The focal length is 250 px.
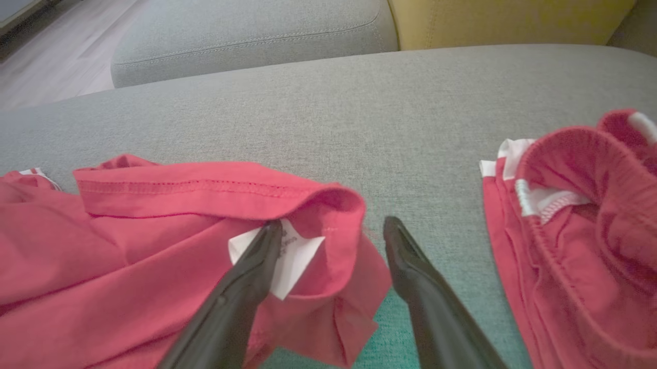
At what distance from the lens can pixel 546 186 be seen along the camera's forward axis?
5.58 inches

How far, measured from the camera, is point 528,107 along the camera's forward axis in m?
0.202

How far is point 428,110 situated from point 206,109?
20.9 cm

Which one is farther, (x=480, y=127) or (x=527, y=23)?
(x=527, y=23)

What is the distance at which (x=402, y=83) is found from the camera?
23.6cm

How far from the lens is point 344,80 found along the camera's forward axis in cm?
25.2

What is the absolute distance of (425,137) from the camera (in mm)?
193

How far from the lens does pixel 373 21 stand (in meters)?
0.423

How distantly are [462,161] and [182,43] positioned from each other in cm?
50.8

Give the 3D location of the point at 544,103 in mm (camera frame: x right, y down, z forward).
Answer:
(180, -85, 203)

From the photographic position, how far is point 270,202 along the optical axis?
0.100 m

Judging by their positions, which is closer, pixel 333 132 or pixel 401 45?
pixel 333 132

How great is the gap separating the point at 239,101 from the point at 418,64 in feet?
0.609

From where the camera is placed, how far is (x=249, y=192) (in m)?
0.105

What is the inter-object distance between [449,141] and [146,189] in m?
0.195

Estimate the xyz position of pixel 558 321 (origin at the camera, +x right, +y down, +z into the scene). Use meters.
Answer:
(0.104, 0.052, 0.109)

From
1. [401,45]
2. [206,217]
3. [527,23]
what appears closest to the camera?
[206,217]
